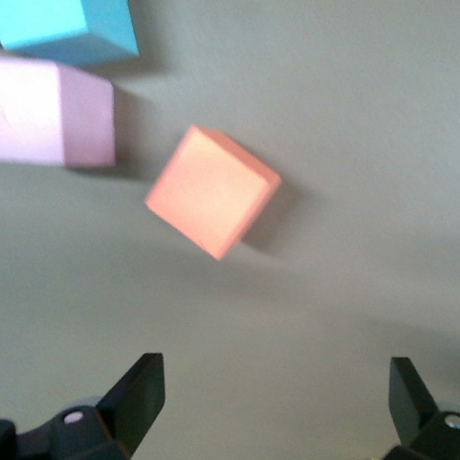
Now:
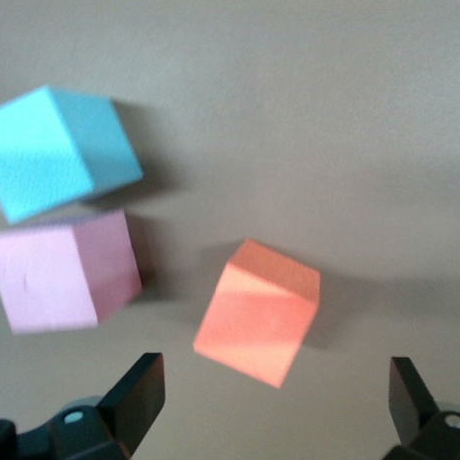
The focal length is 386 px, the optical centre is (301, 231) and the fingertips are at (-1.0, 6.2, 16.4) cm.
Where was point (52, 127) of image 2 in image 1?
out of view
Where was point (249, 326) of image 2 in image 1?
[201, 192]
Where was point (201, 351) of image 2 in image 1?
[152, 210]
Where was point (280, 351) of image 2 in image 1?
[225, 221]
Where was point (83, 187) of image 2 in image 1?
[77, 27]
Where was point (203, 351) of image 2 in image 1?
[154, 210]
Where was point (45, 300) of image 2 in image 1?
[18, 130]
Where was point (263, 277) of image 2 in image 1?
[223, 146]
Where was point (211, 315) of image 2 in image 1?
[168, 175]
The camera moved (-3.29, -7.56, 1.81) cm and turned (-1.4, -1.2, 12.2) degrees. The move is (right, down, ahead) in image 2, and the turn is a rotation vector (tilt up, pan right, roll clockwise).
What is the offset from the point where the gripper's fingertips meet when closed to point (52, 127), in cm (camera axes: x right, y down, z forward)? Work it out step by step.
Same point in image 1: out of view, so can't triangulate
Depth by eye: about 21.0 cm
Right of the camera: about -13.8 cm
Down from the camera: about -5.7 cm
From the fingertips = (right, down, depth) - fingertips = (-13.8, -5.7, 21.0) - (-1.0, 6.2, 16.4) = (-12.8, -11.9, 4.6) cm
Between the fingers? no
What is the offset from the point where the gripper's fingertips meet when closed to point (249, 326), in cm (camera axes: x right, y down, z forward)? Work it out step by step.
Same point in image 1: (201, 192)
Lens distortion: small
With the camera's turn undone = (201, 192) rotated by (1.4, 1.2, -12.2) degrees = (202, 204)
Parallax in y = 204 - 326 = -122 px
Pixels from centre = 204 - 231 = -27 px
Depth = (focal length * move down - pixels from centre * move ahead) / parallax = (386 * (-7.56) - (-27) * 1.81) / (-122) = (-2918.16 - (-48.87)) / (-122) = -2869.29 / (-122) = 23.5 cm
Right of the camera = (x - centre x) * depth / focal length = (249 - 301) * 23.5 / 386 = -3.2 cm
Down from the camera = (y - centre y) * depth / focal length = (326 - 231) * 23.5 / 386 = 5.8 cm
From the fingertips = (right, down, depth) - fingertips = (-3.2, 5.8, 23.5) - (-1.0, 6.2, 16.4) = (-2.2, -0.4, 7.1) cm
Between the fingers? no
